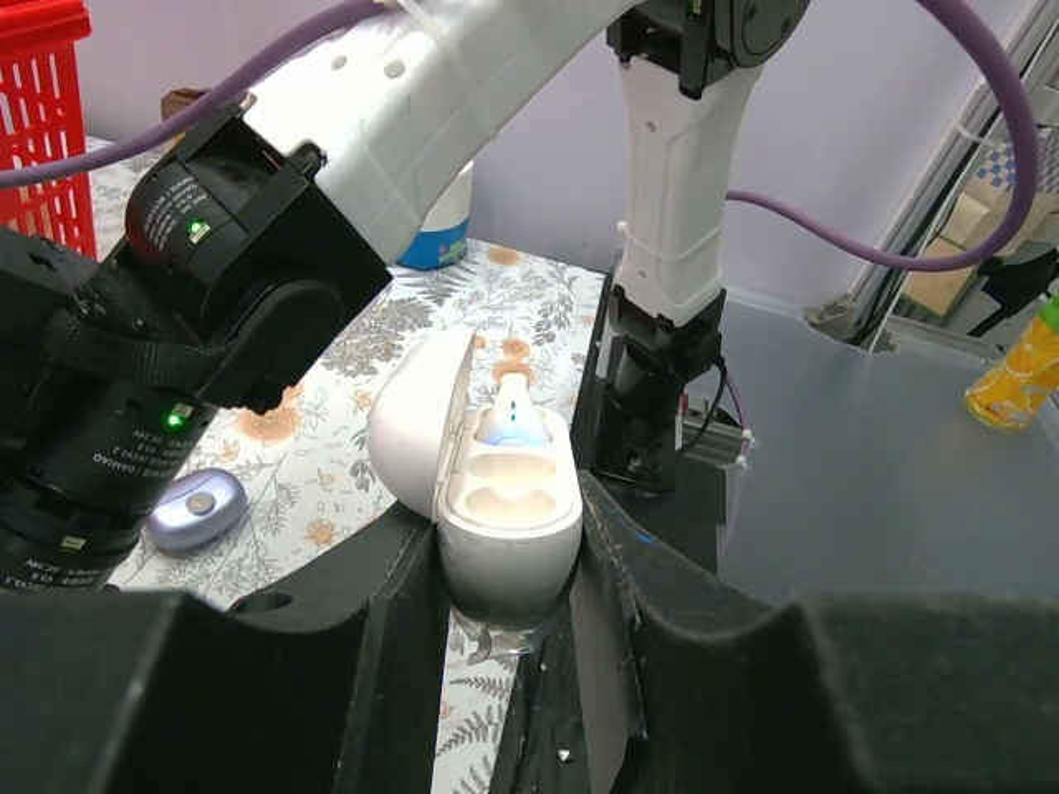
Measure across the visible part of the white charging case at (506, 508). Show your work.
Physical span ≈ 5.0 cm
Opposite edges: (414, 350), (559, 599)
Apparent span = √((559 - 414)² + (599 - 350)²) = 288 px
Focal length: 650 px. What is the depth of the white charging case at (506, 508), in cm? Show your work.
Depth = focal length · physical span / apparent span = 650 · 5.0 / 288 = 11.3 cm
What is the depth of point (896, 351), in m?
0.78
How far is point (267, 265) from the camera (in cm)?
20.7
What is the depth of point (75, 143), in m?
0.49
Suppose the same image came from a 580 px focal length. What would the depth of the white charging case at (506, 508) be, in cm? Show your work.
Depth = focal length · physical span / apparent span = 580 · 5.0 / 288 = 10.1 cm
